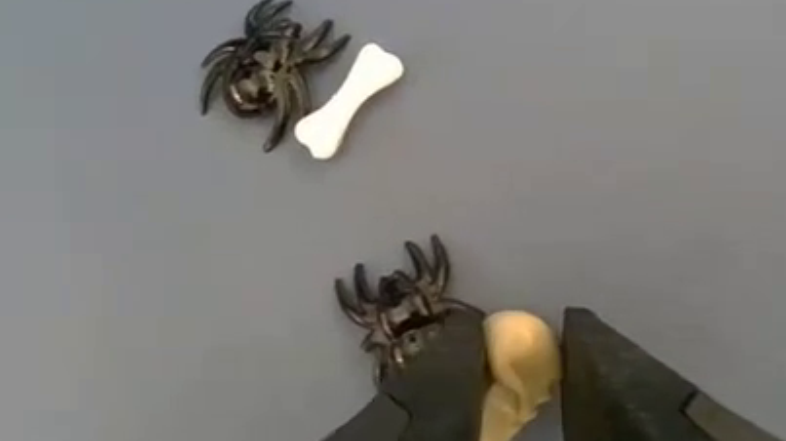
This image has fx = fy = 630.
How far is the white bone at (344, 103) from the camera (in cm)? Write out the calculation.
Physical size ≈ 2.5 cm
Edge pixels: (307, 148), (389, 53)
Size in the image = √((389 - 307)² + (148 - 53)²) = 125 px
Distance = focal length × physical size / size in the image = 630 × 2.5 / 125 = 12.6 cm
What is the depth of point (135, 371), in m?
0.124
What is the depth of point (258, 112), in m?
0.129
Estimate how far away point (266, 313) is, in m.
0.123
